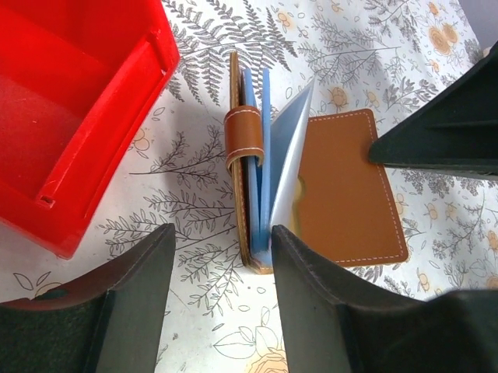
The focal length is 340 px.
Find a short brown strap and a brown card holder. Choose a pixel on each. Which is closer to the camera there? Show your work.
Short brown strap: pixel (244, 141), depth ≈ 14.5 cm
Brown card holder: pixel (345, 219), depth ≈ 20.1 cm
Comparison: 14.5 < 20.1
Answer: short brown strap
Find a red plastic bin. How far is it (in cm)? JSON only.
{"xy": [33, 78], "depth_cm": 17.4}
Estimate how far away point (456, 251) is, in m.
0.300
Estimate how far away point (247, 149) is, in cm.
14.4
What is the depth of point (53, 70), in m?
0.180
